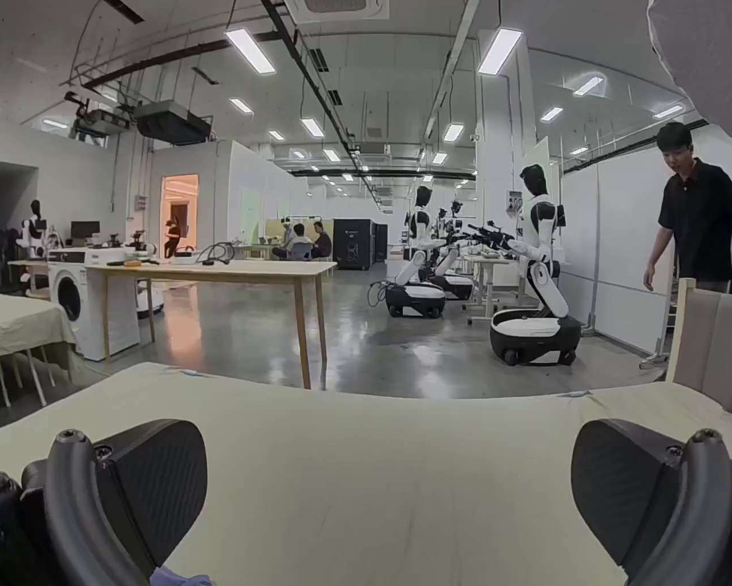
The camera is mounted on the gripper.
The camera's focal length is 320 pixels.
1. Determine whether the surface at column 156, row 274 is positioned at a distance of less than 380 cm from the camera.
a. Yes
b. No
a. Yes
